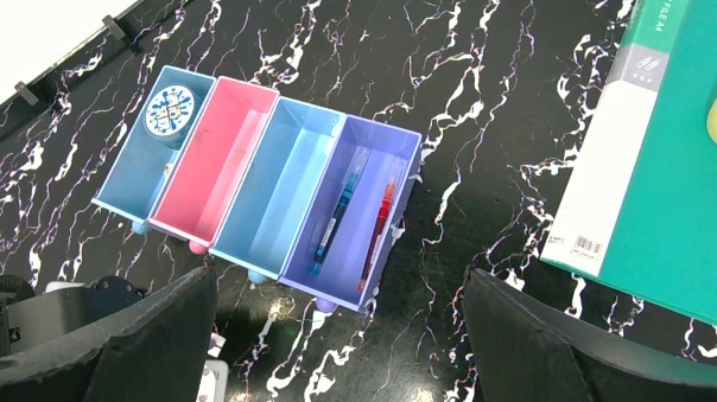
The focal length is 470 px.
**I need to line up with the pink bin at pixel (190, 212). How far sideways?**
16.1cm to the left.

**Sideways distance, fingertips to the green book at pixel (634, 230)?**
It comes to 26.8cm to the right.

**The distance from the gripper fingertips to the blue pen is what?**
It's 35.8cm.

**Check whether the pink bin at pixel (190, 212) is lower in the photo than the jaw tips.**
No.

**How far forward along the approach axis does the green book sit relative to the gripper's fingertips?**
Approximately 17.8cm.

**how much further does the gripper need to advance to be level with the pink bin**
24.8cm ahead.

